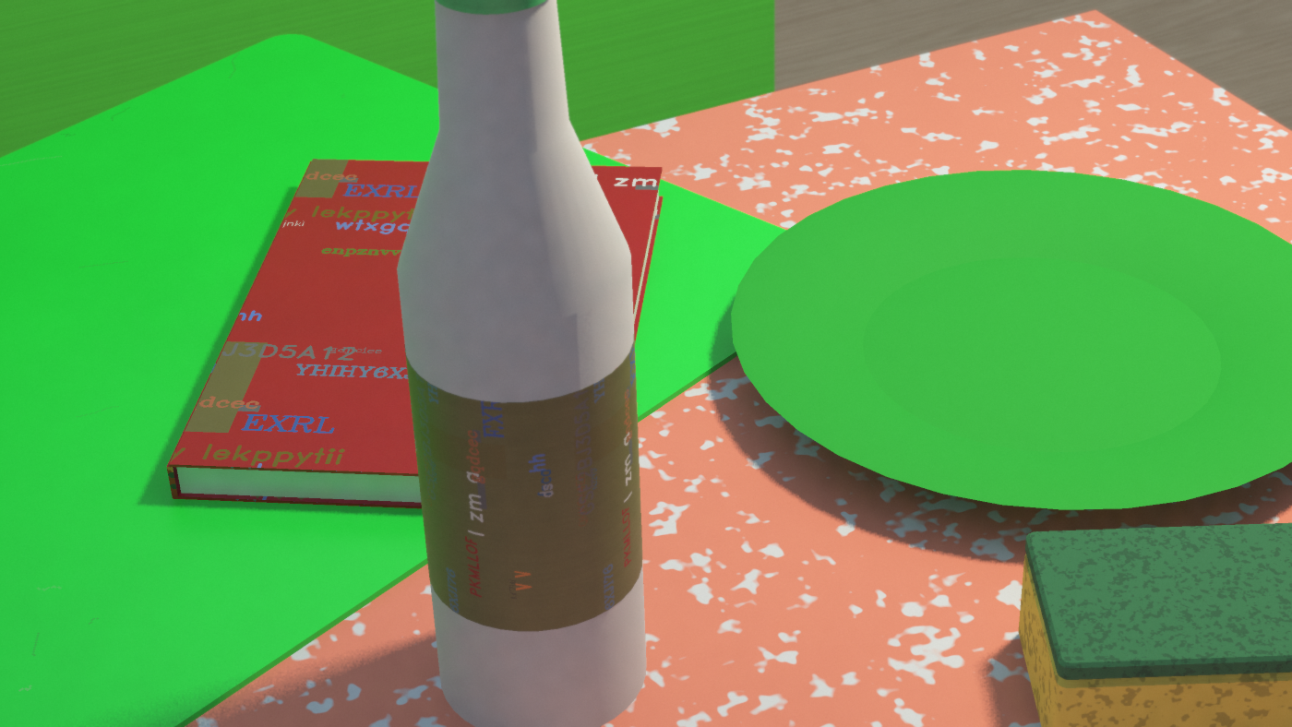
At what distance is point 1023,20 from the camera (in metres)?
2.55

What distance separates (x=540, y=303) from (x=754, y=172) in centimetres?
35.8

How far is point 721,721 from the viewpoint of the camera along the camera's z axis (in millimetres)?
627

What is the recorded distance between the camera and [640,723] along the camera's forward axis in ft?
2.06

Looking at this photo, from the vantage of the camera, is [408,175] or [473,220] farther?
[408,175]

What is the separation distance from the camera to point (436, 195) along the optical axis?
0.55 m

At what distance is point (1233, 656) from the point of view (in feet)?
1.93

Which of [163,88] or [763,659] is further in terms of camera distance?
[163,88]

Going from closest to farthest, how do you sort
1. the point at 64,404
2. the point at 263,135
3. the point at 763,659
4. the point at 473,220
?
the point at 473,220 → the point at 763,659 → the point at 64,404 → the point at 263,135

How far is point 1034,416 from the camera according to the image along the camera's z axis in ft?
2.41

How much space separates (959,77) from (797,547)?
33.3 centimetres

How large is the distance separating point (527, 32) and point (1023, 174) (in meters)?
0.37

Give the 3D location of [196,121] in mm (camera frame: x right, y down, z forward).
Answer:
(-189, -102, 937)

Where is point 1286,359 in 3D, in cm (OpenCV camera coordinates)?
(21.4, -0.1, 74.6)

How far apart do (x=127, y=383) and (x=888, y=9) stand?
191.6 centimetres

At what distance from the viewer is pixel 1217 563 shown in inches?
24.40

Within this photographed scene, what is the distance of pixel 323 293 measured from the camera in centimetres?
79.3
